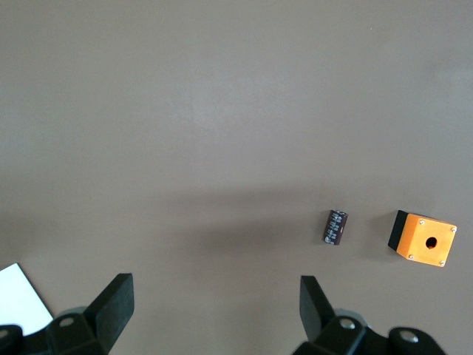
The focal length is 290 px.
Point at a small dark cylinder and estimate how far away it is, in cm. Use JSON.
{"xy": [336, 227], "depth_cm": 53.0}
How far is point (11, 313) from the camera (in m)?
0.50
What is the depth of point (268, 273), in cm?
56.9
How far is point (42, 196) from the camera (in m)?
0.54
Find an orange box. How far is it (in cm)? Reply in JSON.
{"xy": [423, 238], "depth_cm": 49.9}
